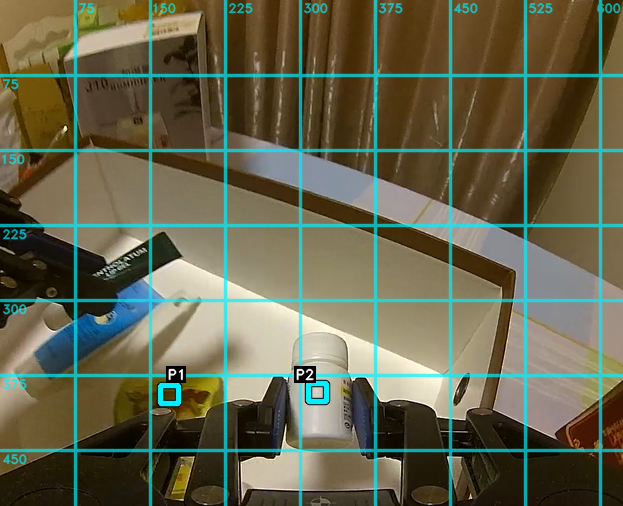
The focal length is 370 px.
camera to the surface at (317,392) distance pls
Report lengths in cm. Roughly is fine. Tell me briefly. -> 12 cm from the camera.
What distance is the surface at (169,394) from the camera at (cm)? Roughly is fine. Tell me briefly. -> Depth: 23 cm.
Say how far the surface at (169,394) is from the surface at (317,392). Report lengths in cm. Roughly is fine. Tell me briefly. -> Roughly 15 cm in a straight line.
